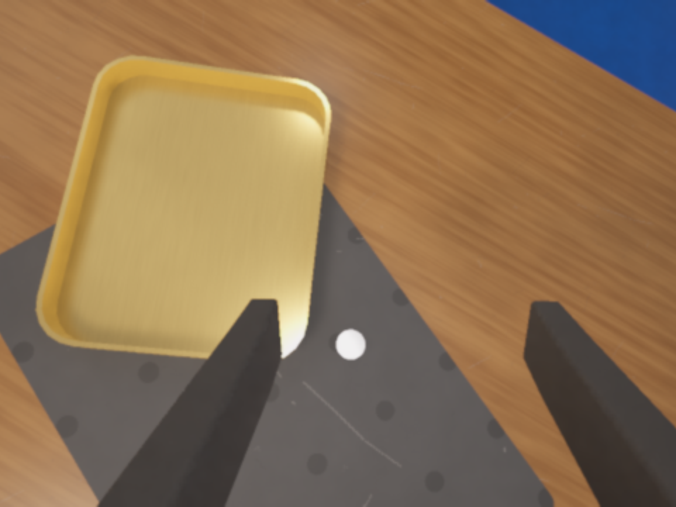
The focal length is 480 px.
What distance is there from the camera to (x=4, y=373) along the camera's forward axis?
330 millimetres

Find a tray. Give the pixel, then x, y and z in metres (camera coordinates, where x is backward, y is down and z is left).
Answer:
[186, 209], at (-0.362, -0.033, 0.112)

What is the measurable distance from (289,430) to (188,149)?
0.727 ft

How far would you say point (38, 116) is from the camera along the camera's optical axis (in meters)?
0.38

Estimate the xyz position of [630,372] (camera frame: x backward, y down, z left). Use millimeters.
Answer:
(-360, 93, -229)

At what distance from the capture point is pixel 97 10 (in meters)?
0.40

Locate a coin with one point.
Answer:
[351, 344]

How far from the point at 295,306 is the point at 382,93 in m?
0.20

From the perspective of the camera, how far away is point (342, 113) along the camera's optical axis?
39.6cm

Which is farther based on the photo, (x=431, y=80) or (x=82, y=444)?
(x=431, y=80)

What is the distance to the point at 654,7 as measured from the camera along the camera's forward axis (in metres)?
1.53

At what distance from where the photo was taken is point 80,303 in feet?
1.12

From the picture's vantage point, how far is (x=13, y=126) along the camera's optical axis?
0.37 metres

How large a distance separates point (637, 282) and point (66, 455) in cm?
43.9

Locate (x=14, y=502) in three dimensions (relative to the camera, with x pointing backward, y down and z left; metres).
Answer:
(-0.312, 0.156, 0.202)

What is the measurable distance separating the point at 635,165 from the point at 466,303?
0.20 m

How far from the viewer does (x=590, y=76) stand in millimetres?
425
